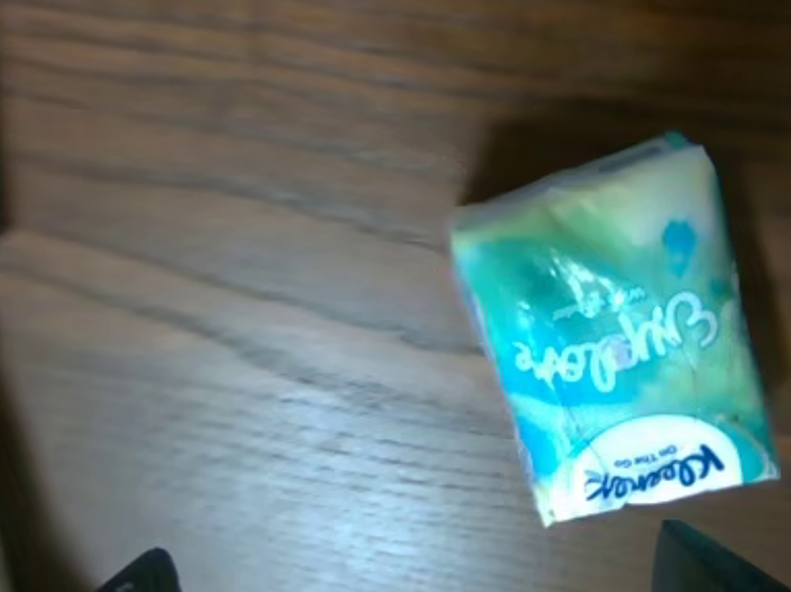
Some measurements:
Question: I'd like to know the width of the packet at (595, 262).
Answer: 5.0 centimetres

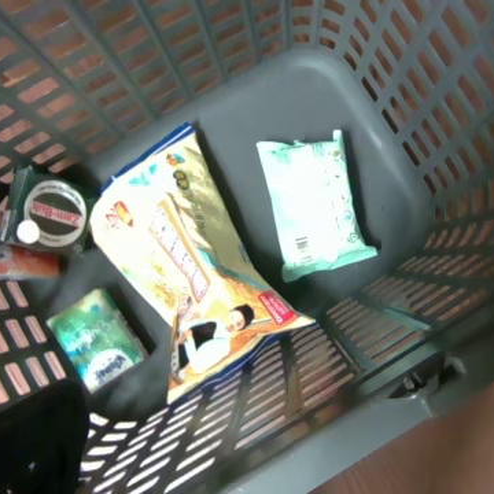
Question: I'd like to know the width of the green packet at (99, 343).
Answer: 5.3 centimetres

